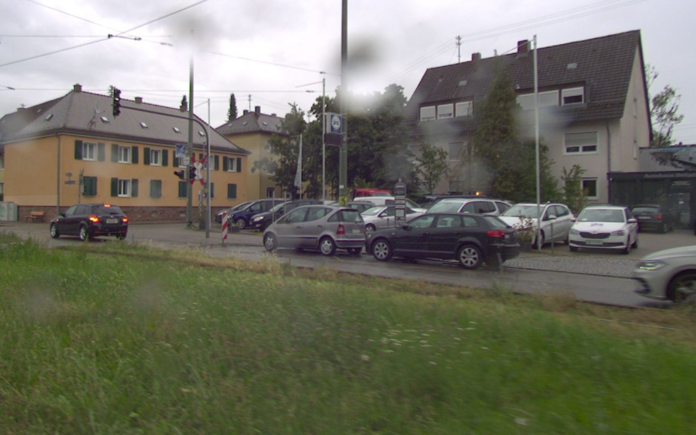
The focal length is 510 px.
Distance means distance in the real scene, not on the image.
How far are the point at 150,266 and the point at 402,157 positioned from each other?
2747cm

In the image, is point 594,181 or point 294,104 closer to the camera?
point 594,181

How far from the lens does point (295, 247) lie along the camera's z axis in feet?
55.1

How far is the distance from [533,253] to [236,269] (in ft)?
33.6

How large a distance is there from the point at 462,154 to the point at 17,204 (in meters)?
36.1

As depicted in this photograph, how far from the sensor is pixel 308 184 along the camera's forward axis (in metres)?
66.4

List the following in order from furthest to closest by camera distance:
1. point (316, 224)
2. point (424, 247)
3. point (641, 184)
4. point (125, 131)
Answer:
point (125, 131), point (641, 184), point (316, 224), point (424, 247)

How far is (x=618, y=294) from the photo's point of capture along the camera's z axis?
382 inches

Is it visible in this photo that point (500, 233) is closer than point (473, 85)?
Yes

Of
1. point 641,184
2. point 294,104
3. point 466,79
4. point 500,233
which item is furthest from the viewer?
point 294,104

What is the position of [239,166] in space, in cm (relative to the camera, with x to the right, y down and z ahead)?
(-1108, -503, 5149)

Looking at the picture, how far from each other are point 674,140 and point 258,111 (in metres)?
43.2

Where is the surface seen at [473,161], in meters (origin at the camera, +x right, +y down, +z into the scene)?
(8.20, -3.66, 35.29)

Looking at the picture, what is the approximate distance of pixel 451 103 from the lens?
40784 mm

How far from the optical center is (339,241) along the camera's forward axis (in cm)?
1586

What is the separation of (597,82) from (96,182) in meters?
36.8

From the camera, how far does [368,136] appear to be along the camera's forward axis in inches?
1730

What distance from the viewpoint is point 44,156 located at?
1463 inches

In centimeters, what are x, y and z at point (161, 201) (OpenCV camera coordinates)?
(-1632, -130, 4341)

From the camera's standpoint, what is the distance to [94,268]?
9191 millimetres

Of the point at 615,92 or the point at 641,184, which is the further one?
the point at 615,92

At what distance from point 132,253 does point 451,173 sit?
30657 millimetres

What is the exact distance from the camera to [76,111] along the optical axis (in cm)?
3929
